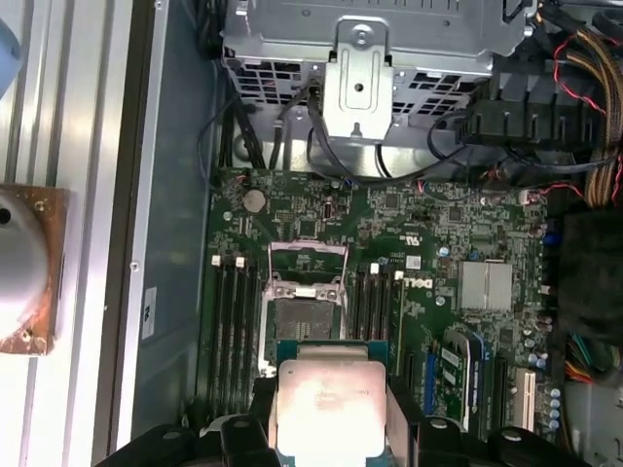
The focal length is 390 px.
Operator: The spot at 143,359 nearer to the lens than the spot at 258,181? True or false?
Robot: True
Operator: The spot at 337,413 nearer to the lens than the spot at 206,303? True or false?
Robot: True
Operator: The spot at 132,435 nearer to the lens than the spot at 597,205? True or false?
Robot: True
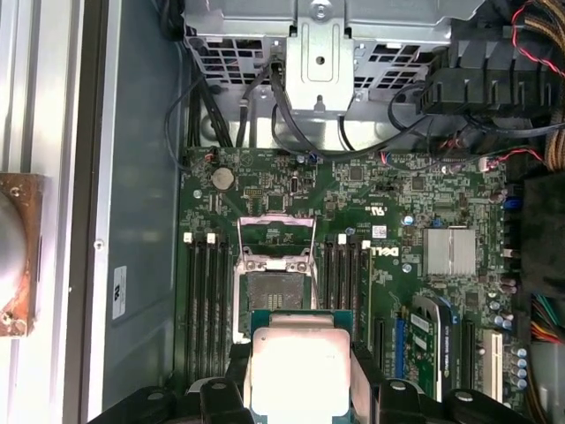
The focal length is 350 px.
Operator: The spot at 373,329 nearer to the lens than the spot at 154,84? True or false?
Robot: False
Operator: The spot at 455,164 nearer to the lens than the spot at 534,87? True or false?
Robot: False
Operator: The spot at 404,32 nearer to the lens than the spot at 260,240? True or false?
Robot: True
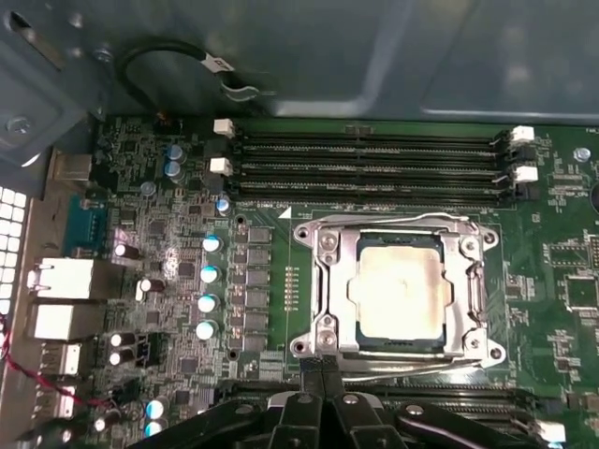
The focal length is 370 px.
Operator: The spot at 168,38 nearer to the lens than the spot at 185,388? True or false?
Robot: True
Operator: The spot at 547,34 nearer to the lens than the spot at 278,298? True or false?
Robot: True
